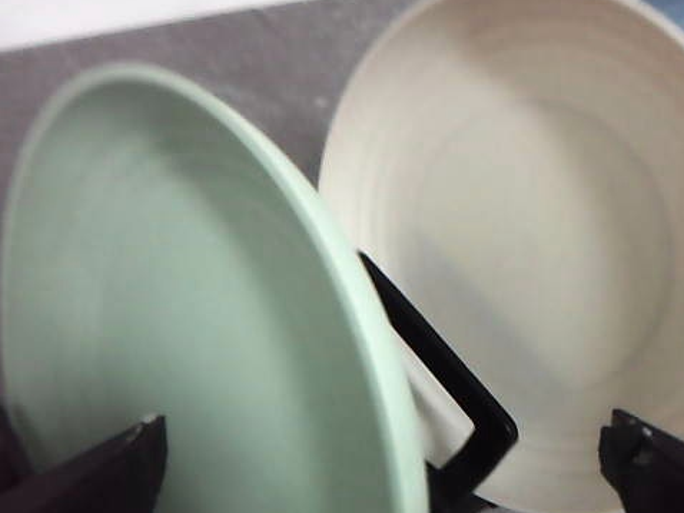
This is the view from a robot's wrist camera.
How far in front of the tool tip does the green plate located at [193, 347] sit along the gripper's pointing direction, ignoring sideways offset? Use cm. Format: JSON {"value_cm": 6.9}
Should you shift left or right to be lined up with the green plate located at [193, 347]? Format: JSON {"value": "left"}
